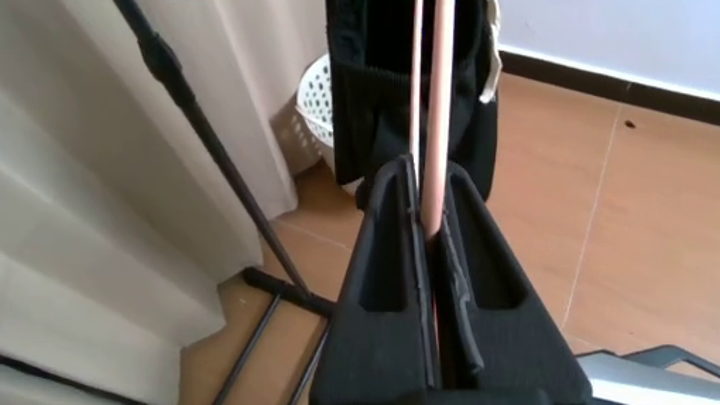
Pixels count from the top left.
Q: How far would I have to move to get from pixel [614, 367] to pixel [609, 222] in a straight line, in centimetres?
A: Approximately 51cm.
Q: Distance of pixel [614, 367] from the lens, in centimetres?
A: It's about 78cm away.
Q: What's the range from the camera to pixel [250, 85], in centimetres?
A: 98cm, roughly.
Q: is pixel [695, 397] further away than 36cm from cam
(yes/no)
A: Yes.
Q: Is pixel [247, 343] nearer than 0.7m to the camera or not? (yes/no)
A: No.
